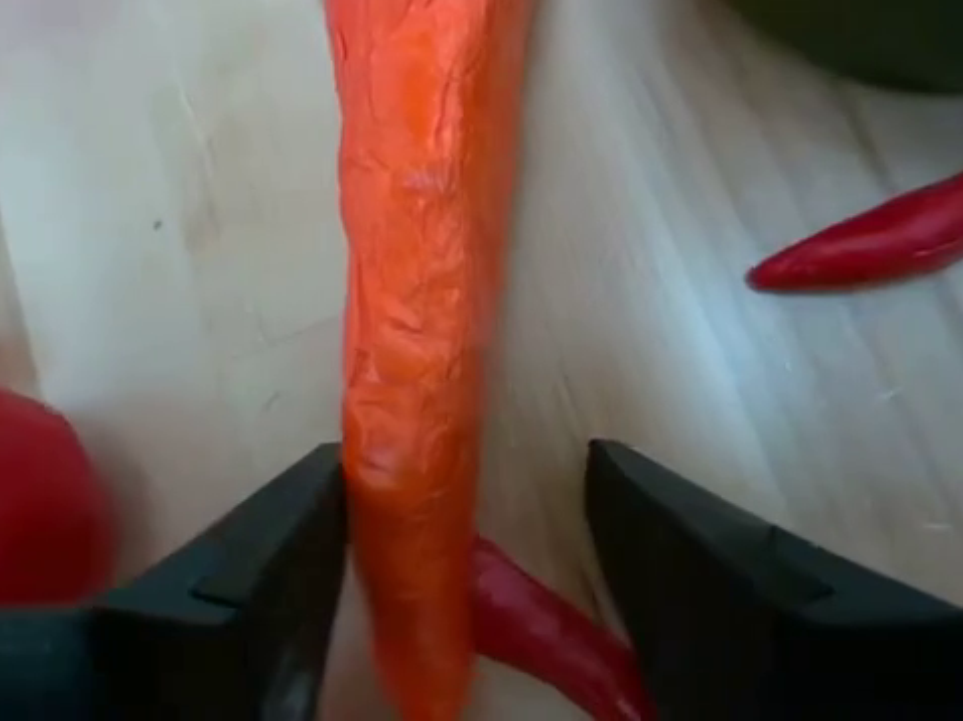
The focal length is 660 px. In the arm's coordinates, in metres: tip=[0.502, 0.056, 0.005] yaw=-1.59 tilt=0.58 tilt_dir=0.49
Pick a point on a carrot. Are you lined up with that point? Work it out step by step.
Carrot: pixel (428, 49)
Spot straight below the gripper: (474, 472)
Gap right in the image ≈ 0.001 m
Gap up in the image ≈ 0.059 m
Image right, in the arm's axes = (cos(yaw), sin(yaw)) = (cos(-1.59), sin(-1.59)) = (-0.019, -1.000)
Image up, in the arm's axes = (-sin(yaw), cos(yaw)) = (1.000, -0.019)
Move = gap right · image right + gap up · image up = 0.001 · (-0.019, -1.000) + 0.059 · (1.000, -0.019) = (0.059, -0.002) m
New position = tip + move = (0.502, 0.056) + (0.059, -0.002) = (0.561, 0.054) m
Distance to move = √(0.059² + (-0.002)²) = 0.059 m
Lined up (within 0.02 m)? 0.059 ≥ 0.02, so no
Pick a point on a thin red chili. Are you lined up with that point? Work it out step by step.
Thin red chili: pixel (947, 218)
Spot straight below the gripper: (474, 472)
Gap right in the image ≈ 0.067 m
Gap up in the image ≈ 0.034 m
Image right, in the arm's axes = (cos(yaw), sin(yaw)) = (cos(-1.59), sin(-1.59)) = (-0.019, -1.000)
Image up, in the arm's axes = (-sin(yaw), cos(yaw)) = (1.000, -0.019)
Move = gap right · image right + gap up · image up = 0.067 · (-0.019, -1.000) + 0.034 · (1.000, -0.019) = (0.033, -0.068) m
New position = tip + move = (0.502, 0.056) + (0.033, -0.068) = (0.535, -0.012) m
Distance to move = √(0.033² + (-0.068)²) = 0.076 m
Lined up (within 0.02 m)? 0.076 ≥ 0.02, so no
